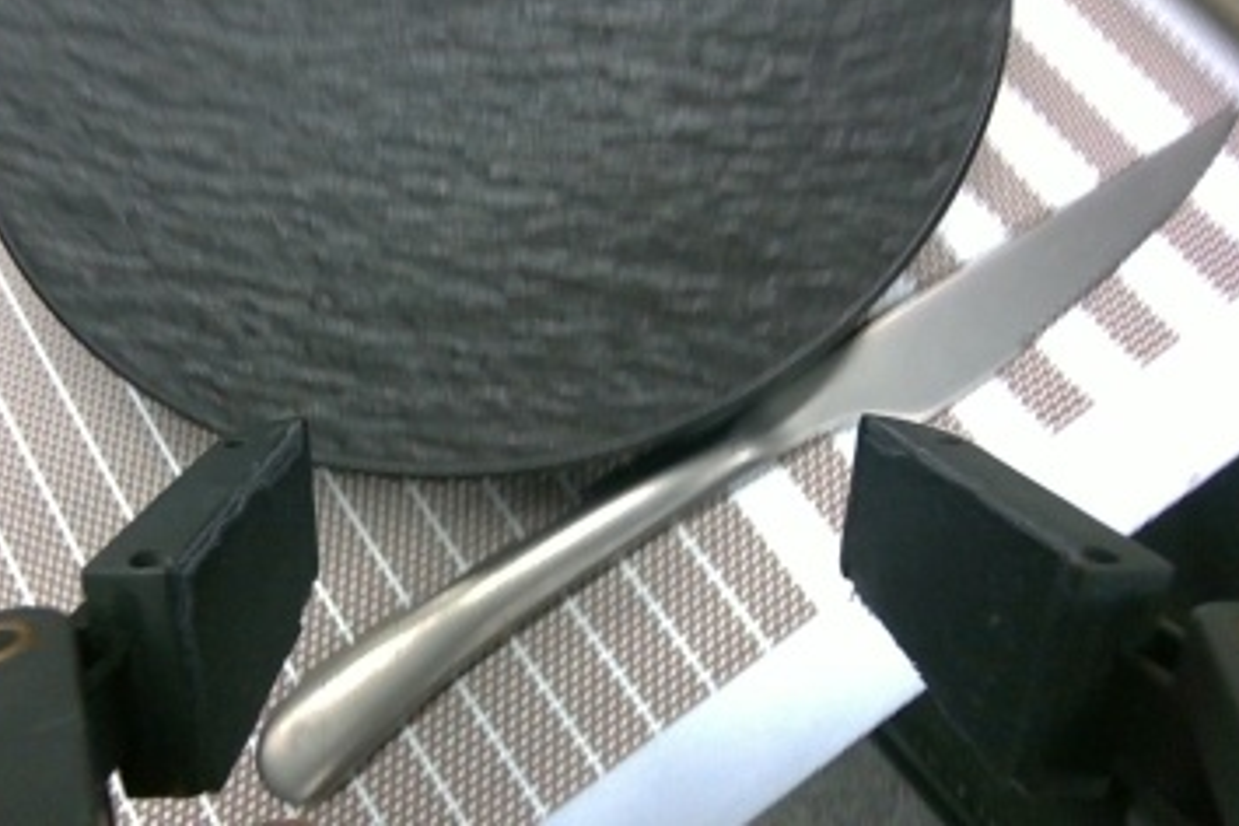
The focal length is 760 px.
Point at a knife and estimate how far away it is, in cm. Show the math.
Location: (691, 495)
Edges: (264, 767), (1196, 185)
Apparent span = √((1196 − 264)² + (767 − 185)²) = 1099 px
Physical span ≈ 22.2 cm
Distance from the camera = focal length × physical span / apparent span = 760 × 22.2 / 1099 = 15.4 cm
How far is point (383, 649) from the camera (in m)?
0.15
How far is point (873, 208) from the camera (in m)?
0.14
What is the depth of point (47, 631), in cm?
6.2
